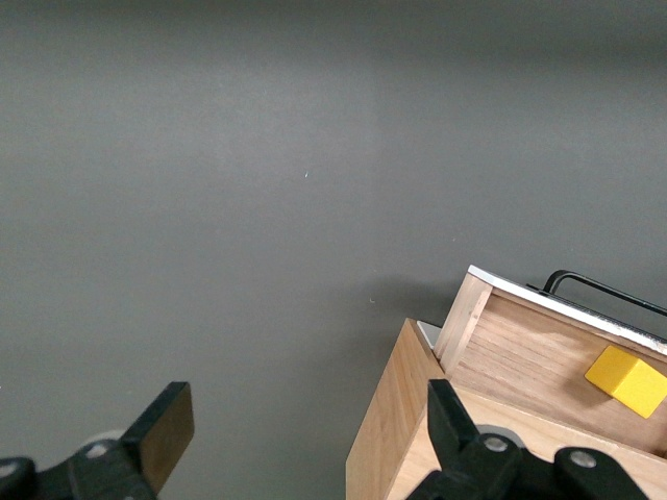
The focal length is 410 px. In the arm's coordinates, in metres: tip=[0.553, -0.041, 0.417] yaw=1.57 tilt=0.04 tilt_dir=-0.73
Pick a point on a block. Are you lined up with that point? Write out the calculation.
Block: at (633, 382)
Where the gripper would land: (338, 262)
Gap right in the picture ≈ 0.318 m
Gap up in the picture ≈ -0.112 m
Picture right, in the arm's axes = (cos(yaw), sin(yaw)) = (cos(1.57), sin(1.57)) = (0.001, 1.000)
Picture up, in the arm's axes = (-sin(yaw), cos(yaw)) = (-1.000, 0.001)
Move = gap right * picture right + gap up * picture up = 0.318 * (0.001, 1.000) + (-0.112) * (-1.000, 0.001) = (0.112, 0.318) m
Goal = tip + move = (0.553, -0.041) + (0.112, 0.318) = (0.665, 0.277) m
Length of the move = sqrt(0.112^2 + 0.318^2) = 0.337 m
Lined up (within 0.02 m)? 0.337 >= 0.02, so no
